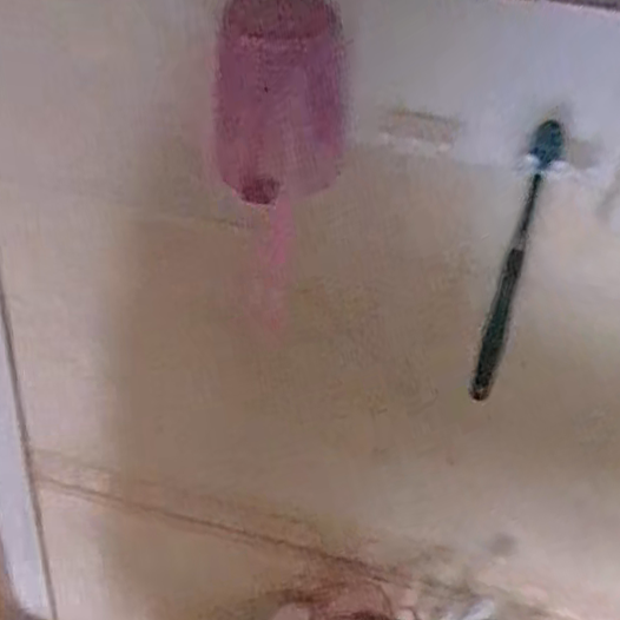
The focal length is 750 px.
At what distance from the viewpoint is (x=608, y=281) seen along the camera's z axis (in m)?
0.512

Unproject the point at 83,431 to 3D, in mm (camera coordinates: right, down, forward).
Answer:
(-236, 127, 780)

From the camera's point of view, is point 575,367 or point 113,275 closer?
point 575,367

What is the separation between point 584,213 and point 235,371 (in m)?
0.359

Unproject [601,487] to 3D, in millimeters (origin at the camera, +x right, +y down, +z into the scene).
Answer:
(243, 148, 632)

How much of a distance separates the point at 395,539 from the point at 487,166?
1.325 ft

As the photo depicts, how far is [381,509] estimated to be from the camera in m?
0.729

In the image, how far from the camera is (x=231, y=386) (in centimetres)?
71.6

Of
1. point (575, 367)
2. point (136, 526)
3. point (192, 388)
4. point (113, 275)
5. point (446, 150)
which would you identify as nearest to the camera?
point (446, 150)

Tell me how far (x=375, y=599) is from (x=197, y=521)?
7.84 inches

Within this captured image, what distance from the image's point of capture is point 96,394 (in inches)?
29.80

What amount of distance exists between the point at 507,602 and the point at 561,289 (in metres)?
0.357

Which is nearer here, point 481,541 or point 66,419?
point 481,541

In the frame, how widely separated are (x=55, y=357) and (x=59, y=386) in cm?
3.6

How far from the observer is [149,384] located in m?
0.735

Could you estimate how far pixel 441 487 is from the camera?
2.320ft

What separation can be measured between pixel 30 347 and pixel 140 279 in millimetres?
170

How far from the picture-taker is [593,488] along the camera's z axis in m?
0.637

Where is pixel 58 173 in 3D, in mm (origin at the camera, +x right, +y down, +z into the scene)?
(-188, -101, 559)

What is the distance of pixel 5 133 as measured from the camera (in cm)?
54.9

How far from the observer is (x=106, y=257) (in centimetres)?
63.4

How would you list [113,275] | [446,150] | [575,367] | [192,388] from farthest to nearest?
[192,388] > [113,275] > [575,367] > [446,150]

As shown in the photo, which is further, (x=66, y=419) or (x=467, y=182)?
(x=66, y=419)
